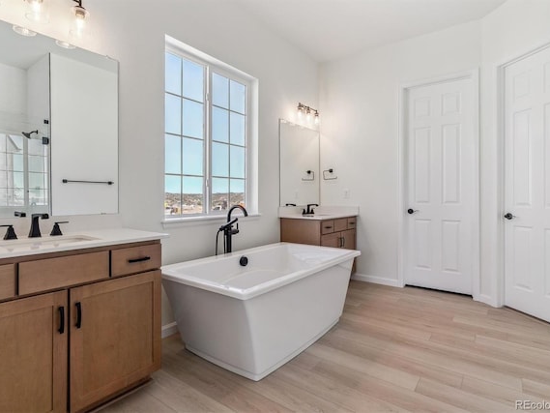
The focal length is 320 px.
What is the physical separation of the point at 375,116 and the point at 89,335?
3.68 m

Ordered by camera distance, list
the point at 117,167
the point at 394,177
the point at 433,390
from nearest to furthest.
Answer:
the point at 433,390, the point at 117,167, the point at 394,177

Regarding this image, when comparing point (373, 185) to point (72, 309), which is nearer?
point (72, 309)

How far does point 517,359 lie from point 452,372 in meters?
0.54

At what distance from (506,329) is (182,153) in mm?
3035

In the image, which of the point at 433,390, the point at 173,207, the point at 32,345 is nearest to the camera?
the point at 32,345

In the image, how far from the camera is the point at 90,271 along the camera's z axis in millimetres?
1491

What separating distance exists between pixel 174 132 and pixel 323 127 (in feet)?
7.77

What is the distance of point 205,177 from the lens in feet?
9.41

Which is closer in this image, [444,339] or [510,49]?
[444,339]

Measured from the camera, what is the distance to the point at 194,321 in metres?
2.01

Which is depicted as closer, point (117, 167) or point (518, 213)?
point (117, 167)

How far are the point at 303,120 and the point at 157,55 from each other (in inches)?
82.4

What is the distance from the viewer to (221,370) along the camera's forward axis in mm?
1937

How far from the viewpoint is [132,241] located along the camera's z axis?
1664 millimetres

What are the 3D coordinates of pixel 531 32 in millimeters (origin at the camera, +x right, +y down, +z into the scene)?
(2212, -1505, 2771)

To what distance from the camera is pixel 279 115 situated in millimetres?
3648

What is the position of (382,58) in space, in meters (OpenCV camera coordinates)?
(1.31, -1.82, 3.90)

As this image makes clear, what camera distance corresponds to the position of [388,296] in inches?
136

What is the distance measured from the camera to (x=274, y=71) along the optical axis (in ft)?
11.6

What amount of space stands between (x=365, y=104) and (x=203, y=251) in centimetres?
275

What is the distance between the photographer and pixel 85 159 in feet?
6.49

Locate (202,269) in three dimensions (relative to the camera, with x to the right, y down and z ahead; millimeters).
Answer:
(-542, 467, 2335)
